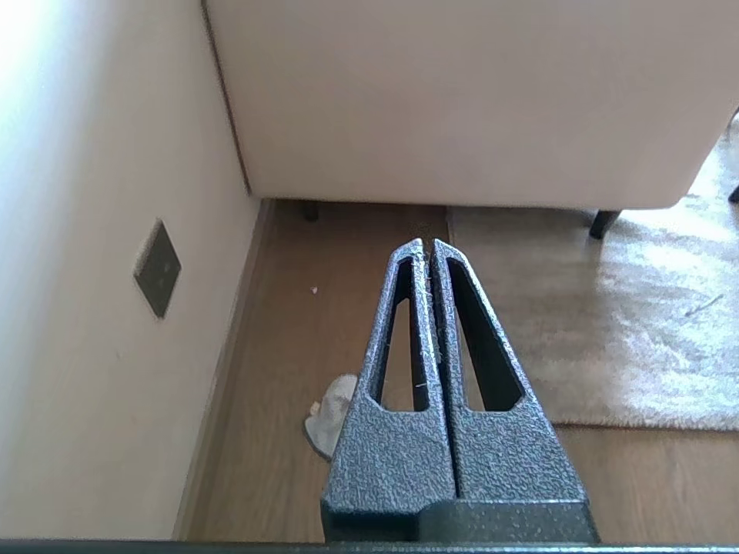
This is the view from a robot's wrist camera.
Input: distance camera the spot at pixel (x=253, y=433)
I need it in inches. Format: JSON
Output: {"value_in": 32.8}
Input: please estimate depth for the spot at pixel (x=419, y=112)
I need it in inches. Format: JSON
Output: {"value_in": 32.3}
Input: Which is closer: the spot at pixel (x=724, y=512), the spot at pixel (x=309, y=218)? Format: JSON
Output: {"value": "spot at pixel (x=724, y=512)"}
Input: Find the depth of the spot at pixel (x=310, y=270). I need it in inches. Format: JSON
Output: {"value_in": 41.6}
